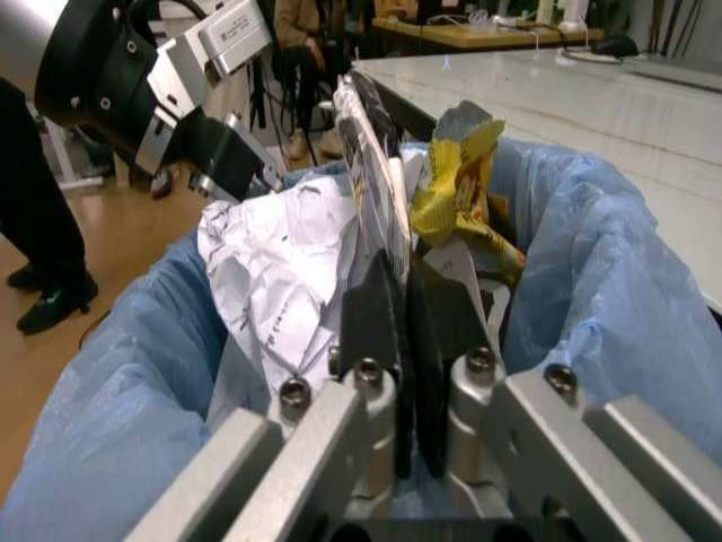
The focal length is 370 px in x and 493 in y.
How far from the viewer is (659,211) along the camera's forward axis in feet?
1.063

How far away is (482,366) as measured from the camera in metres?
0.087

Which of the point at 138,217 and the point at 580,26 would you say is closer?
the point at 580,26

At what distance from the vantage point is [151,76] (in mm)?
220

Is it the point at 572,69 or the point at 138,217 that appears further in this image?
the point at 138,217

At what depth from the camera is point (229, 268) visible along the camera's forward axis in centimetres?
19.1

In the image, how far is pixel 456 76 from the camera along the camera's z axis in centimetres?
79.7

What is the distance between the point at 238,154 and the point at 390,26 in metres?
2.074

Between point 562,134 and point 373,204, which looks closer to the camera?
point 373,204

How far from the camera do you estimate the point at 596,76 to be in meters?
0.773

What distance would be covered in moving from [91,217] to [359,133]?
2.565 metres

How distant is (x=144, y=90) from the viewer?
0.719ft

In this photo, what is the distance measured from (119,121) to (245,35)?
0.089m

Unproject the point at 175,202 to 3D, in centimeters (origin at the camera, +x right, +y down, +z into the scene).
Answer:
(-114.5, -32.3, 227.7)

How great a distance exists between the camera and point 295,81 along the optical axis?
276.7 cm

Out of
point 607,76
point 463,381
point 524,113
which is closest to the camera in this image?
point 463,381

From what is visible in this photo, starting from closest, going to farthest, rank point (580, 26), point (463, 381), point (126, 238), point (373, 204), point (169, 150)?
1. point (463, 381)
2. point (373, 204)
3. point (169, 150)
4. point (580, 26)
5. point (126, 238)

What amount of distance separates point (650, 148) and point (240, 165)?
18.89 inches

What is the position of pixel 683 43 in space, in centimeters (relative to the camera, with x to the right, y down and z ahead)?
(195.7, -102.7, 218.6)

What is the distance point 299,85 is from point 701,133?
2.622m

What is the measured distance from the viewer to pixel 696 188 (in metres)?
0.357

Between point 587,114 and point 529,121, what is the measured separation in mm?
103

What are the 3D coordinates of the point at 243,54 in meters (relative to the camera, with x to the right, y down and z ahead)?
(-0.077, -0.109, 0.244)
